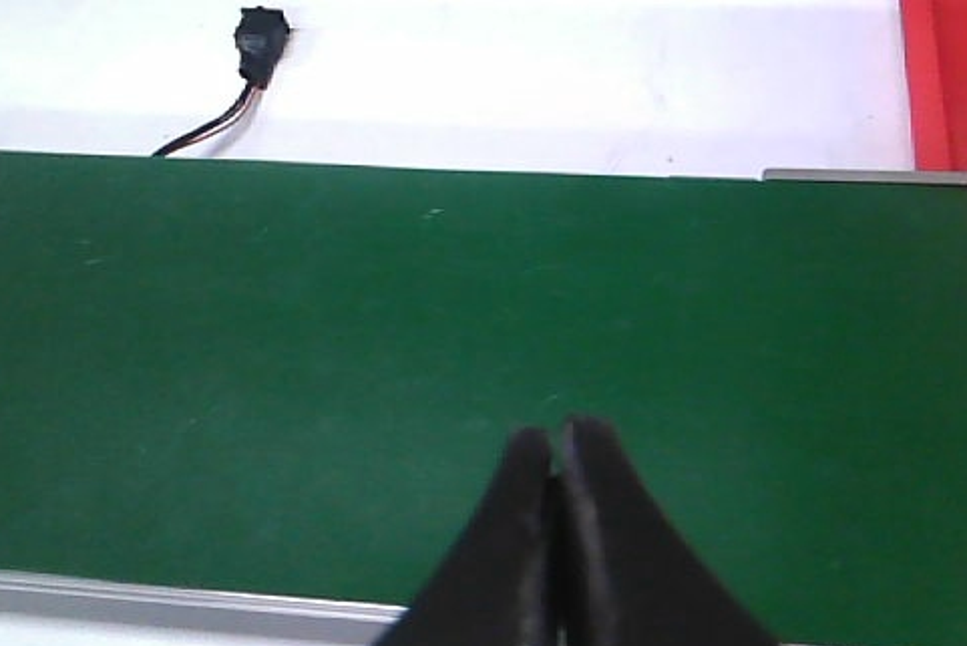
Question: A robot must accept the correct claim about distance to the camera. Which does it accept: the small black connector at (264, 29) is nearer or the smooth green conveyor belt at (202, 375) is nearer?
Answer: the smooth green conveyor belt is nearer

Question: If a banner gradually covered the image from the bottom up, which of the smooth green conveyor belt at (202, 375) or the small black connector at (264, 29) would be hidden first?
Answer: the smooth green conveyor belt

Question: If the camera panned left, would the smooth green conveyor belt at (202, 375)'s distance from the centre of the view grow?
Answer: no

Question: Suppose you skip the smooth green conveyor belt at (202, 375) except when it is nearer the camera than the small black connector at (264, 29). Do you skip the smooth green conveyor belt at (202, 375)?
Answer: no

Question: In the camera's view, would moving the gripper a little to the right bring it sideways nearer to the small black connector at (264, 29)?
Answer: no

